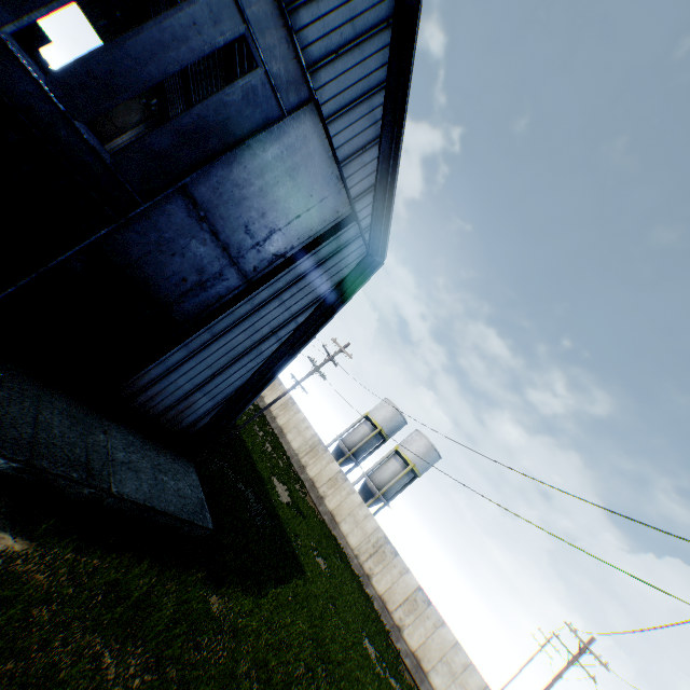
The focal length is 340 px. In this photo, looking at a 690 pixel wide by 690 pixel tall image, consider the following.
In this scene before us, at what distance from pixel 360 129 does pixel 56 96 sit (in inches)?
300

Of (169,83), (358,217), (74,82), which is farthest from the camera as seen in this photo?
(169,83)

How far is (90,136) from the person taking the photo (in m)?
7.54

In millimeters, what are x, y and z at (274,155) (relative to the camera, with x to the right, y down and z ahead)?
(-2024, -5424, 9891)

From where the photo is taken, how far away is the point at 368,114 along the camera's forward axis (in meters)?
10.7

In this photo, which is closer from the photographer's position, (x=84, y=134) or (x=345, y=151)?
(x=84, y=134)

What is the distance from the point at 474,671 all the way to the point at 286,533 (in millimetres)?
15220

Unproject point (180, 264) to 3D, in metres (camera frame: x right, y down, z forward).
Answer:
(-4.81, -2.35, 10.09)

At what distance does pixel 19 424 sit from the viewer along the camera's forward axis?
773 cm

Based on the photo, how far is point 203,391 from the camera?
42.2 ft

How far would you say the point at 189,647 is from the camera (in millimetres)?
8555

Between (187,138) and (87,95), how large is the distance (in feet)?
6.44

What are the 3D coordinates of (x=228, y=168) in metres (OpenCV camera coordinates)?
(-3.20, -4.82, 9.44)

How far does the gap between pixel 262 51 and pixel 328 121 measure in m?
2.42

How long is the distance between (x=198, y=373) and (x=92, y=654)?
7.59m

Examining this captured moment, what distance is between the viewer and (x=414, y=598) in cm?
2459

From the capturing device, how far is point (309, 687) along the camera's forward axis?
1098 cm

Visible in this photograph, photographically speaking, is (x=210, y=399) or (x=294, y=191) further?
(x=210, y=399)

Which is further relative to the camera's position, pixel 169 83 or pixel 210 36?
pixel 169 83

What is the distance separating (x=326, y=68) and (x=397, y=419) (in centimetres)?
3598

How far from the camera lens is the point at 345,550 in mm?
27969

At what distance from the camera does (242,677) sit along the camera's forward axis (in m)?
9.45

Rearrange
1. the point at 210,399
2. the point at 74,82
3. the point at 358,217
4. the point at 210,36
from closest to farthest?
the point at 74,82, the point at 210,36, the point at 358,217, the point at 210,399
